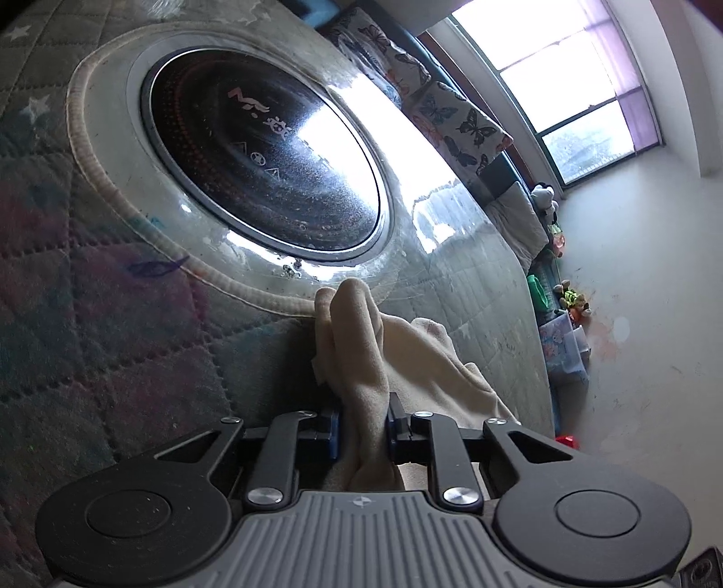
Find the quilted table cover and give the pixel. -> <90, 316>
Give a pixel on a cream garment, and its distance along the optical axis in millimetres. -> <406, 353>, 203 mm
Do you see a round dark hotplate anywhere? -> Yes.
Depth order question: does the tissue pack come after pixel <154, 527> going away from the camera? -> This photo doesn't show any tissue pack.
